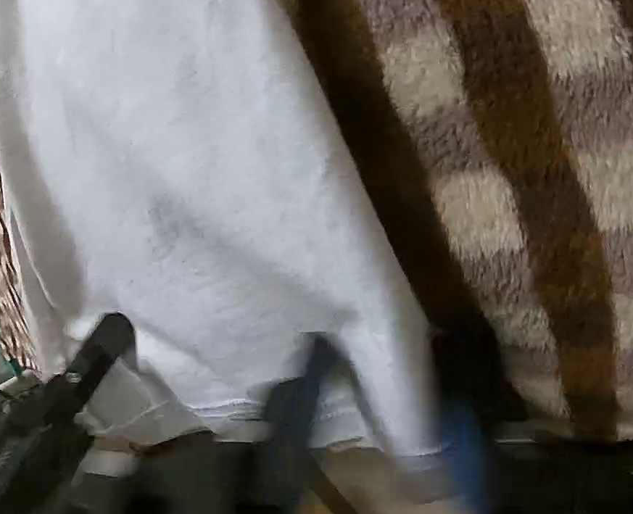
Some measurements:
1. In the actual world, the surface at (323,364) is how far from the surface at (254,72) in inches? Digits only.
2.5
2. How far off is the surface at (72,316) from whoever took this picture in inches? Digits only.
7.7
3. how far apart the surface at (349,238) and the surface at (285,293)
Give it in inches. Digits only.
1.1
